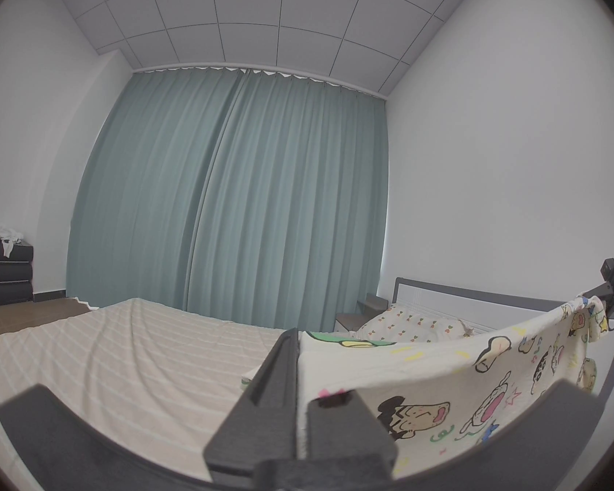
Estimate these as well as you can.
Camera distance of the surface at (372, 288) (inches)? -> About 68.4 inches
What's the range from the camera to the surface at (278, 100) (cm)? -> About 161.5 centimetres
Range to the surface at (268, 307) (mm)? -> About 1516 millimetres
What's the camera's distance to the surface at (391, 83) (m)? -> About 1.586 metres
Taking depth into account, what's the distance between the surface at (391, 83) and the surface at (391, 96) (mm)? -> About 159 millimetres
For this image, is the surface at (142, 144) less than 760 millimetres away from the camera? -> Nope
